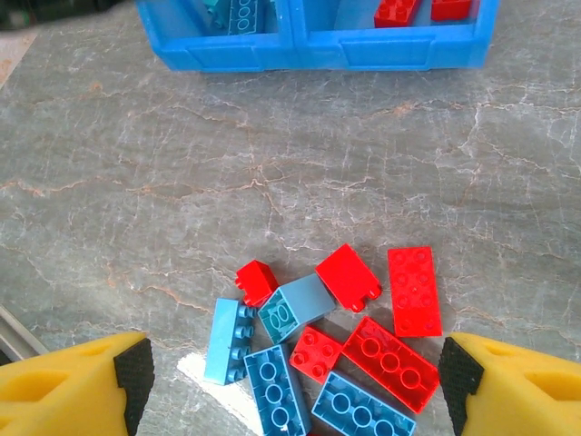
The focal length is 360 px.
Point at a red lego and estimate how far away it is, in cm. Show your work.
Position in the image: (392, 363)
Edge pixels: (378, 382), (406, 345)
Apparent span = √((406 - 378)² + (382 - 345)²) = 46 px
True span ≈ 3.2 cm
Distance from the camera = focal length × true span / apparent span = 360 × 3.2 / 46 = 25.0 cm
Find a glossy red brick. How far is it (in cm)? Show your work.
Position in the image: (412, 279)
Edge pixels: (410, 248), (418, 336)
Apparent span = √((418 - 410)² + (336 - 248)²) = 88 px
True span ≈ 6.3 cm
Distance from the camera = focal length × true span / apparent span = 360 × 6.3 / 88 = 25.8 cm
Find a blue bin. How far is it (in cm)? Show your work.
Position in the image: (307, 34)
Edge pixels: (148, 35), (491, 35)
Apparent span = 491 - 148 = 343 px
True span ≈ 30.2 cm
Distance from the camera = focal length × true span / apparent span = 360 × 30.2 / 343 = 31.7 cm
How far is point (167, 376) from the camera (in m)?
0.312
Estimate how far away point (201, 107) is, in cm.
38.8
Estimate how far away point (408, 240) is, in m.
0.286
